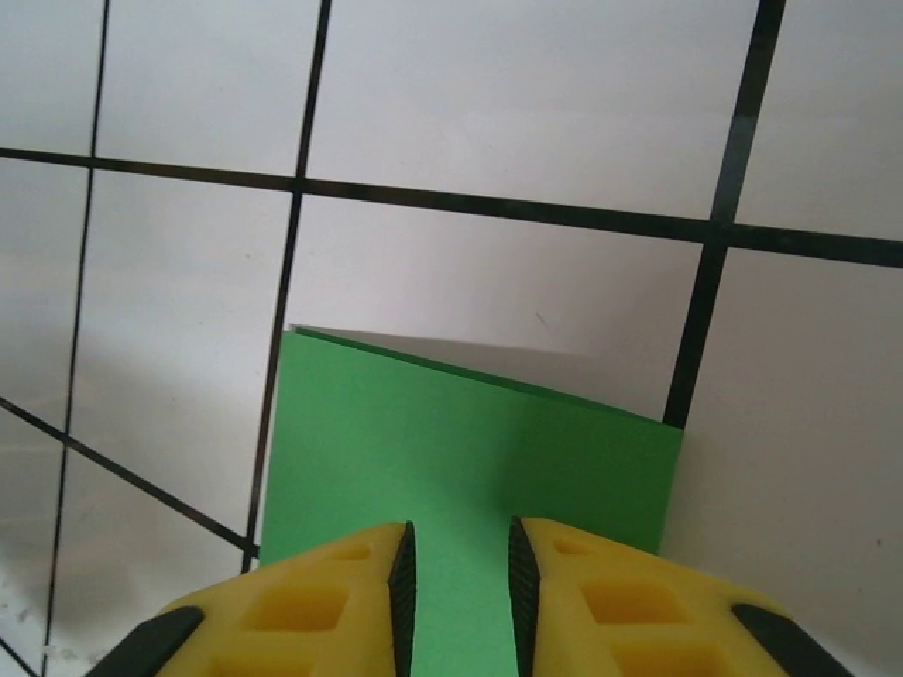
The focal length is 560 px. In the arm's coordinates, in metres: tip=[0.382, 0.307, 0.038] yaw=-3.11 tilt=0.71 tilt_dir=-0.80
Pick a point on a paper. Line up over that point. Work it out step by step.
Paper: pixel (466, 452)
Where the gripper would land: (514, 519)
Gap right in the image ≈ -0.011 m
Gap up in the image ≈ 0.013 m
Image right, in the arm's axes = (cos(yaw), sin(yaw)) = (cos(-3.11), sin(-3.11)) = (-1.000, -0.032)
Image up, in the arm's axes = (-sin(yaw), cos(yaw)) = (0.032, -1.000)
Move = gap right · image right + gap up · image up = -0.011 · (-1.000, -0.032) + 0.013 · (0.032, -1.000) = (0.011, -0.013) m
Goal = tip + move = (0.382, 0.307) + (0.011, -0.013) = (0.393, 0.294) m
Length of the move = √(0.011² + (-0.013)²) = 0.017 m
Lined up to begin with (within 0.02 m)? 0.017 < 0.02, so yes
